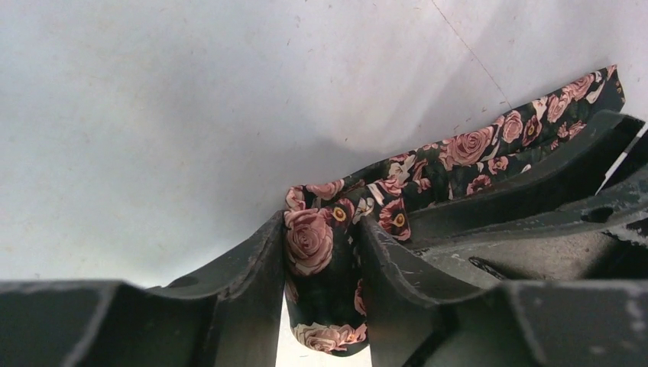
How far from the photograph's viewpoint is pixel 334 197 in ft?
0.492

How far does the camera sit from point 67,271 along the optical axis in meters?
0.111

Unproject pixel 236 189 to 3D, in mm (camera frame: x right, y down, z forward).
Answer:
(-37, 2, 134)

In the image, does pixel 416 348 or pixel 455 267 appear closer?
pixel 416 348

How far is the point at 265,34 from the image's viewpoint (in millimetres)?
126

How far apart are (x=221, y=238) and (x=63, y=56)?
0.080 metres

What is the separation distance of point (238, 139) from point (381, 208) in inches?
2.70

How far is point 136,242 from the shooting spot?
0.392ft

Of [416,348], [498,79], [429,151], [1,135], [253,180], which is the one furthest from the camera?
[498,79]

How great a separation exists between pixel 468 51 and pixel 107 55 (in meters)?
0.175

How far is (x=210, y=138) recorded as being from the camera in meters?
0.125

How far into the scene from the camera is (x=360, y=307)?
13.0cm

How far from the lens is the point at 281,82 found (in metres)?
0.134

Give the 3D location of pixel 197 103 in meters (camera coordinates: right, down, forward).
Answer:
(-0.047, -0.029, 0.119)

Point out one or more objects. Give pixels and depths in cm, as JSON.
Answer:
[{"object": "fabric", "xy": [321, 259], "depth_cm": 12.5}]

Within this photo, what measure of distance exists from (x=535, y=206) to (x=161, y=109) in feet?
0.556

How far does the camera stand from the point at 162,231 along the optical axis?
123 millimetres

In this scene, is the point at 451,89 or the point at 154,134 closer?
the point at 154,134
